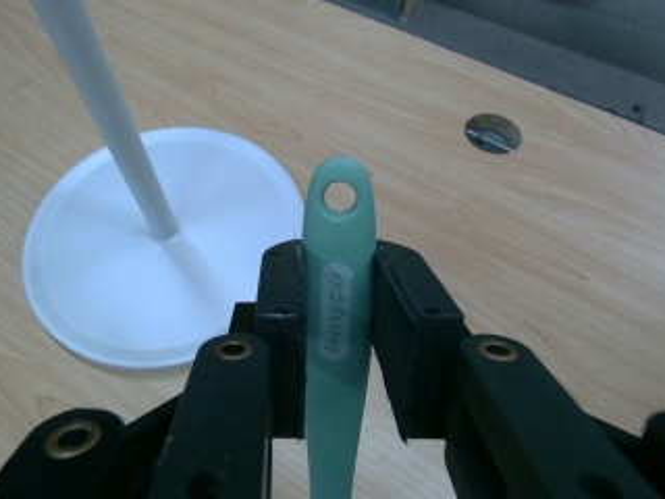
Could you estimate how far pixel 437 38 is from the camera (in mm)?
1439

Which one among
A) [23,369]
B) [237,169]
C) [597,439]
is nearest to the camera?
[597,439]

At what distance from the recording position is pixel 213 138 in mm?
376

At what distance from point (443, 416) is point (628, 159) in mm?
409

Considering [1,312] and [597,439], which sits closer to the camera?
[597,439]

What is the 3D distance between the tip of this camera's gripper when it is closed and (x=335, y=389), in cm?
3.2

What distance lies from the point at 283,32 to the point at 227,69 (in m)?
0.080

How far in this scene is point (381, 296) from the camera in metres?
0.096

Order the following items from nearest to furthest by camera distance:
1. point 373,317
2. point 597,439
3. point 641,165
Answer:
1. point 597,439
2. point 373,317
3. point 641,165

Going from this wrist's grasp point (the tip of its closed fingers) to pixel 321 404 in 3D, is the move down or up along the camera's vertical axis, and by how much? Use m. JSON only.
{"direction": "down", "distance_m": 0.036}

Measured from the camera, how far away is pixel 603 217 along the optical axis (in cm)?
36.8

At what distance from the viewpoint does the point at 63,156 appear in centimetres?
37.1

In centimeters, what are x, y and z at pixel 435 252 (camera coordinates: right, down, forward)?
(7.6, 0.2, 34.3)

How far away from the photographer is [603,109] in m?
1.311

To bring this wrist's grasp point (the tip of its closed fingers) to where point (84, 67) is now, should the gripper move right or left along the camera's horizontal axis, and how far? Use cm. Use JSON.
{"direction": "left", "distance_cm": 11.4}

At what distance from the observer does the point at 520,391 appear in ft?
0.207

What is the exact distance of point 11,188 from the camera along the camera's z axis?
1.153 ft

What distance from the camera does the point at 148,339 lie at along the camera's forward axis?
0.286m

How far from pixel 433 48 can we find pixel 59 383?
44.4cm

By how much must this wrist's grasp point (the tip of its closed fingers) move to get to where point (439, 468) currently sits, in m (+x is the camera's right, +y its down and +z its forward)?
(0.062, 0.121, 0.155)

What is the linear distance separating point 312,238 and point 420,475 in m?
0.220

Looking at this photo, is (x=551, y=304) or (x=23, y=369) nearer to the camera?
(x=23, y=369)

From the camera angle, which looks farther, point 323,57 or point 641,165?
point 323,57

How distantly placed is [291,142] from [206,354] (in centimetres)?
34.4

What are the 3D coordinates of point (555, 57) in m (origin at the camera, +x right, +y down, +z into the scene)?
(0.673, -0.583, 1.413)

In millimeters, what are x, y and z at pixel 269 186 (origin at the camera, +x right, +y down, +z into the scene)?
(-50, -50, 352)

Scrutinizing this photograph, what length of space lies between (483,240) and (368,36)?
0.258 metres
